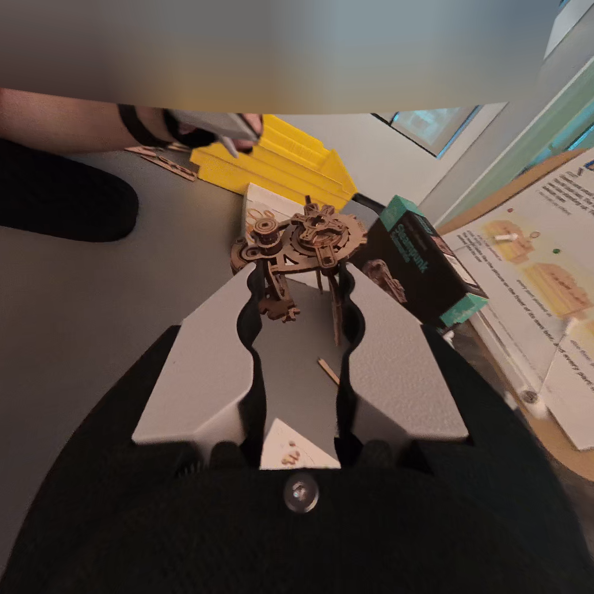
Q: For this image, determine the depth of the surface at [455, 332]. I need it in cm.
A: Roughly 59.6 cm
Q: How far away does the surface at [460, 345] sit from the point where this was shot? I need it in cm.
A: Roughly 61.6 cm
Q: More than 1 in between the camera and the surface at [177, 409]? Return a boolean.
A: True
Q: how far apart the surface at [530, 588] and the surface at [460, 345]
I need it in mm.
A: Roughly 659 mm
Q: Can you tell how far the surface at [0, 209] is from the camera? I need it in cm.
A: Roughly 28.4 cm
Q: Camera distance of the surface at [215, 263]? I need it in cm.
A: Roughly 39.4 cm
